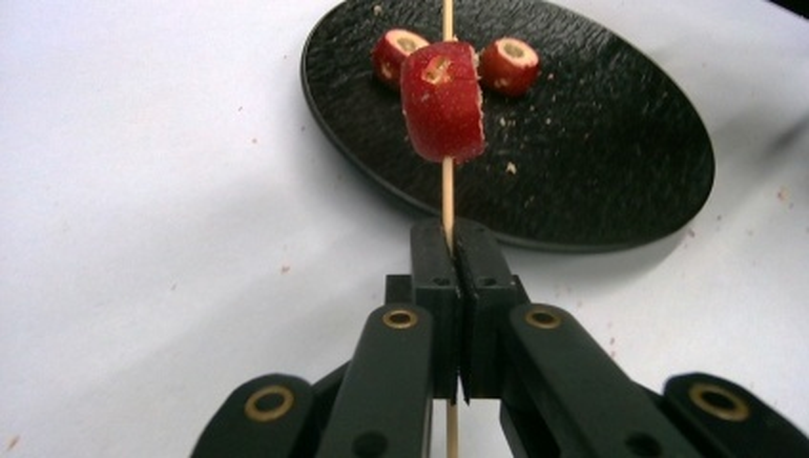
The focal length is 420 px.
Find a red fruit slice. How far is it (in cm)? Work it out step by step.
Pixel: (441, 100)
Opposite edges: (435, 45), (448, 155)
Span in the image = √((448 - 435)² + (155 - 45)²) = 111 px
Physical span ≈ 2.3 cm
Depth = focal length × physical span / span in the image = 420 × 2.3 / 111 = 8.7 cm
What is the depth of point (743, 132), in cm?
26.0
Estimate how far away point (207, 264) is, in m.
0.149
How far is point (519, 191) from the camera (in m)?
0.178
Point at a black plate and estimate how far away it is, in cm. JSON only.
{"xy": [601, 142], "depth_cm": 21.3}
